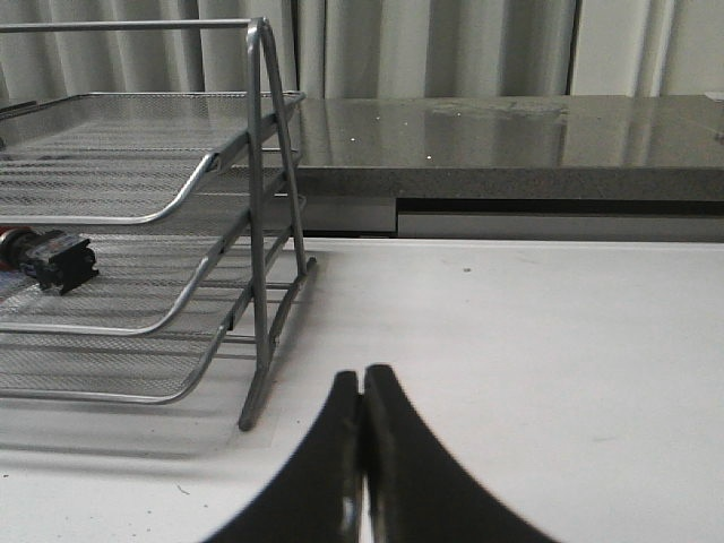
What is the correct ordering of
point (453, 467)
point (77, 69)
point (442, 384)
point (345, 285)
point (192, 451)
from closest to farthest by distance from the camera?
point (453, 467)
point (192, 451)
point (442, 384)
point (345, 285)
point (77, 69)

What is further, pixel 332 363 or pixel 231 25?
pixel 332 363

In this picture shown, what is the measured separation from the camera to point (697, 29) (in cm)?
113.4

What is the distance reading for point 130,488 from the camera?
345mm

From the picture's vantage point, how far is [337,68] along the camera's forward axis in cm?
127.0

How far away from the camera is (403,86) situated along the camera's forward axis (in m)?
1.29

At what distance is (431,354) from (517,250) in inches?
9.86

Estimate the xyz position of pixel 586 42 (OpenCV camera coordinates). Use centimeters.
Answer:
(48.0, -45.5, 118.3)

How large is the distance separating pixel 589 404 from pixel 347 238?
1.243 ft

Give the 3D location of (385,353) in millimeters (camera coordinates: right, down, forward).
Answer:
(23, 81, 475)

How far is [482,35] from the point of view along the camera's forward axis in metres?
1.23

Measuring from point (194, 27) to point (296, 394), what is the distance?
28.2 cm

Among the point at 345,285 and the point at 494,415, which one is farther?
the point at 345,285

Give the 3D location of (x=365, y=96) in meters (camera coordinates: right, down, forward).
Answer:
(0.018, -0.387, 1.334)

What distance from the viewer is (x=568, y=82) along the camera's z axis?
1.23 m

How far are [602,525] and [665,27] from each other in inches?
44.05

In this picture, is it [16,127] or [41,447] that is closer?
[41,447]

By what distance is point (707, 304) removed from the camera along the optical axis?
21.27 inches

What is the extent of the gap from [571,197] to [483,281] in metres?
0.17

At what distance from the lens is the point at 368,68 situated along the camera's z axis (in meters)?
1.31

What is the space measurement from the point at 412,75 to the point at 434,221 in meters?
0.68

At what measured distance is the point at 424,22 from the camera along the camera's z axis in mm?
1205

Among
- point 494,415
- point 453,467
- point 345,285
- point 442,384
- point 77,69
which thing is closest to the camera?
point 453,467
